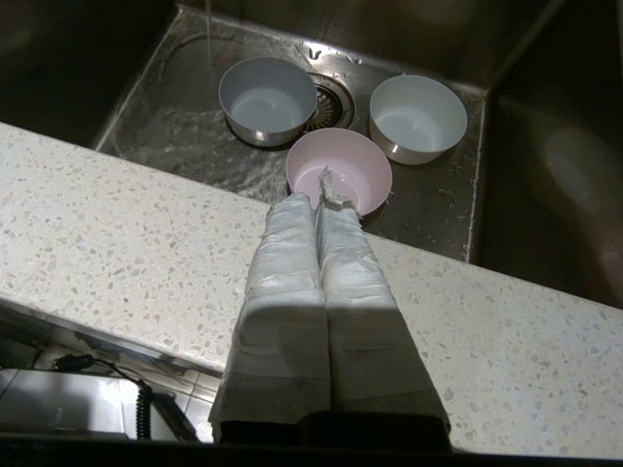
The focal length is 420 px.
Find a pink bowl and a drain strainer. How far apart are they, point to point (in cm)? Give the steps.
Pink bowl: at (334, 148), depth ≈ 52.7 cm
Drain strainer: at (334, 112), depth ≈ 57.7 cm
Gap in the image plane ≈ 6.0 cm
Depth gap = 57.7 - 52.7 = 5.0 cm
Distance = sqrt(gap in the image plane^2 + depth gap^2) = sqrt(6.0^2 + 5.0^2) = 7.8 cm
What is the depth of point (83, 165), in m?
0.239
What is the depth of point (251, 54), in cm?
61.5
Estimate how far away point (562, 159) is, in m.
0.377
